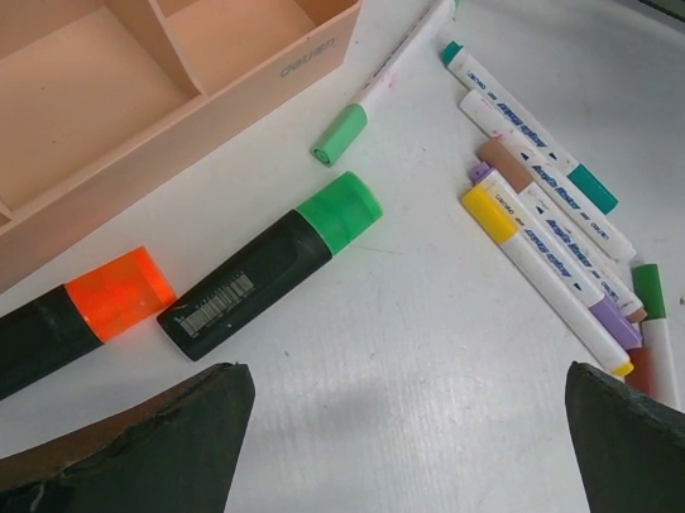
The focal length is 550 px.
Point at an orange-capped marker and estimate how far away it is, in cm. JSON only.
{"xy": [92, 308], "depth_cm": 20.5}
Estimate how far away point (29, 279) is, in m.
0.217
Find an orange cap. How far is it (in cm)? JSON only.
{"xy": [121, 293], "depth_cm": 21.0}
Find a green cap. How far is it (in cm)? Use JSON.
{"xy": [341, 211], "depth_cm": 24.2}
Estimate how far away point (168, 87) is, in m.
0.217
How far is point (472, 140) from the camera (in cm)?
28.7
